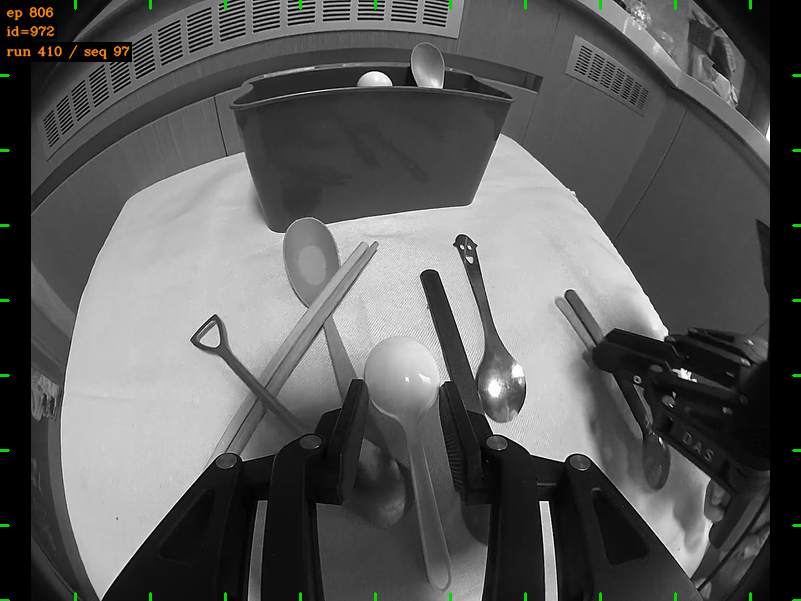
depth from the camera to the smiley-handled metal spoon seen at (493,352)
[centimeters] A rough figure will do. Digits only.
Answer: 15
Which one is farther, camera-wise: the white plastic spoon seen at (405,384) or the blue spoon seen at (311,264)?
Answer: blue spoon
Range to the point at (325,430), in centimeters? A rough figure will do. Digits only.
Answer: 9
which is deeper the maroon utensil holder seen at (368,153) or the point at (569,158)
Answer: point at (569,158)
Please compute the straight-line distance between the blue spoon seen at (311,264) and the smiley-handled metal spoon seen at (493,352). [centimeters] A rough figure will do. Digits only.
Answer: 12
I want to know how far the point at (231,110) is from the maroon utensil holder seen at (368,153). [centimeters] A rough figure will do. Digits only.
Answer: 23
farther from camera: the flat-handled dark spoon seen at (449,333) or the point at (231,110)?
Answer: point at (231,110)
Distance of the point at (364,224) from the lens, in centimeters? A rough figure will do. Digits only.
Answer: 20
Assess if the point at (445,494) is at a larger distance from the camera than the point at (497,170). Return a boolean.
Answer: False
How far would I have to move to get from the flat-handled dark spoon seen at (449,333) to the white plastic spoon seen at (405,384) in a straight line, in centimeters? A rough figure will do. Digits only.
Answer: 4
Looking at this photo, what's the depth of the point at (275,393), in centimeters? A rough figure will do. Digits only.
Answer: 13
